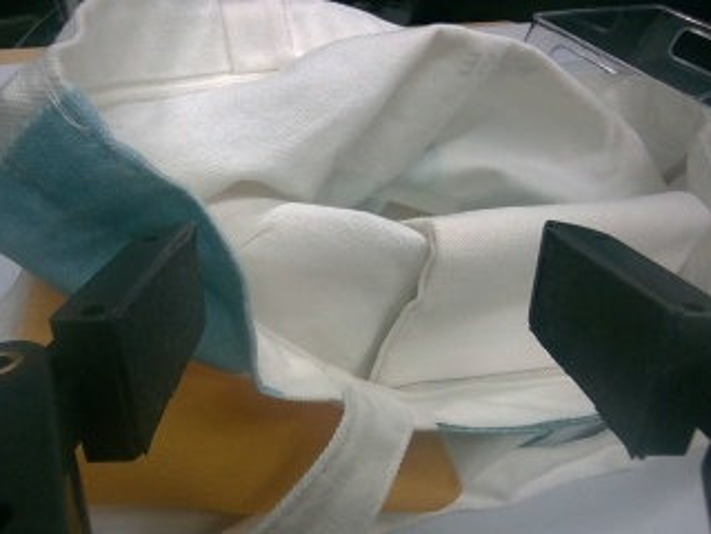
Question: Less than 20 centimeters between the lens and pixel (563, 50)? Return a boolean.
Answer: false

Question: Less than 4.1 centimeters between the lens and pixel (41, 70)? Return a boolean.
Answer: false

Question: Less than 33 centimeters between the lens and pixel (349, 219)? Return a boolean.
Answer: true

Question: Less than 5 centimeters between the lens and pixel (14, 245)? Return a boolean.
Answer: false

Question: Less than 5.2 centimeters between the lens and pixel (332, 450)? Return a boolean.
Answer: false

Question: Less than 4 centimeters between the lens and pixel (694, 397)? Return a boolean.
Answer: false

